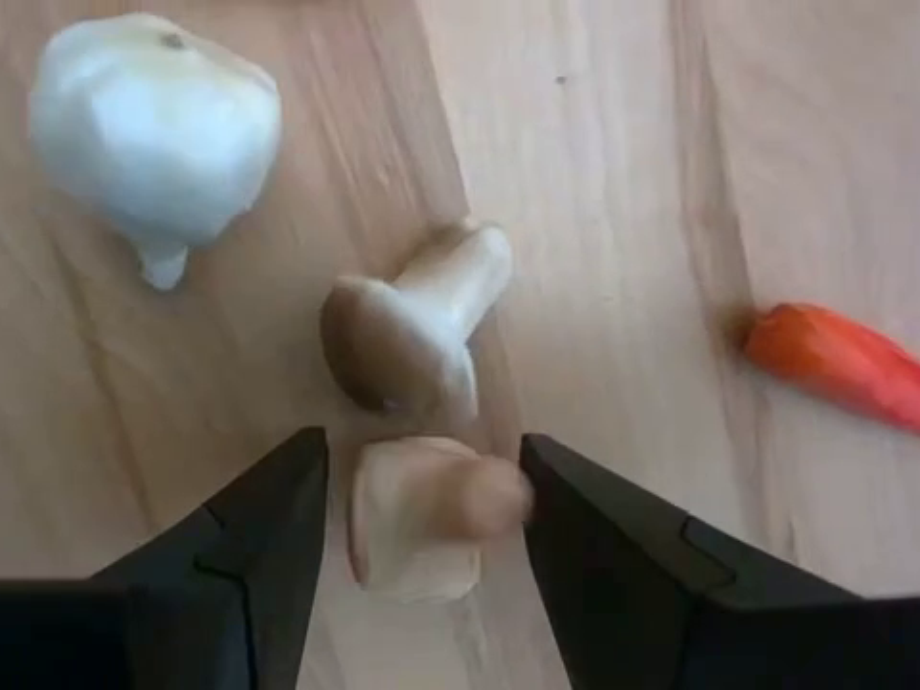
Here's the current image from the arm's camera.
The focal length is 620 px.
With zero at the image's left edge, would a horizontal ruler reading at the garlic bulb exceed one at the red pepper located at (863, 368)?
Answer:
no
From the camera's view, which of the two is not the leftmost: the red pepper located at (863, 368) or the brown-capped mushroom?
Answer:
the red pepper
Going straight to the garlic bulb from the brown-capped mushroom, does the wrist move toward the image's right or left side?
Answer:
left
